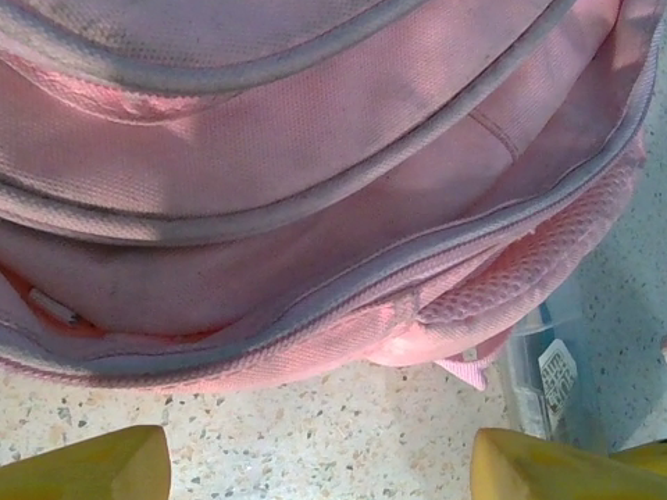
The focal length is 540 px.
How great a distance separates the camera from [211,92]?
0.313 ft

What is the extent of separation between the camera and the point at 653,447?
0.26 meters

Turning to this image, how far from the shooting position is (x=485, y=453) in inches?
3.42

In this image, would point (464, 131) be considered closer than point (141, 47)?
No

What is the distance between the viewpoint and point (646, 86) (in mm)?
170

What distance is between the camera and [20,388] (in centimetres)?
14.9

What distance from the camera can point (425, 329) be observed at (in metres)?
0.14

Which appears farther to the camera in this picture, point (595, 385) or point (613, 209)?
point (595, 385)

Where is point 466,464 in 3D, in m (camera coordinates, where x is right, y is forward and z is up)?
(0.056, 0.230, -0.091)

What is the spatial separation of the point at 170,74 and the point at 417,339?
9.2cm

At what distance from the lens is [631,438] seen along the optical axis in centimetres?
28.8

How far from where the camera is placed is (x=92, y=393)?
158 millimetres

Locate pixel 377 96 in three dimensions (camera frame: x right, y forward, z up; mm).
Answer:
(10, 129, 36)

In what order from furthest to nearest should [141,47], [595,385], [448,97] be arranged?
[595,385], [448,97], [141,47]

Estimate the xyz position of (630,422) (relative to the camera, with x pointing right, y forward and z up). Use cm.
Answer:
(15.7, 28.8, -9.1)

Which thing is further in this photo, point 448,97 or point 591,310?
point 591,310

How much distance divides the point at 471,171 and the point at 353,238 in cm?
4.4

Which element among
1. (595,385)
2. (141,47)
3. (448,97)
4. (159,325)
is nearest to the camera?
(141,47)

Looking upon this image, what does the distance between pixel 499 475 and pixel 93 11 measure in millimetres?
96

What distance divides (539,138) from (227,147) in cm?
10.1

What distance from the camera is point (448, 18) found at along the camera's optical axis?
0.14 m

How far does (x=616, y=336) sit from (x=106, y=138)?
27.5 cm
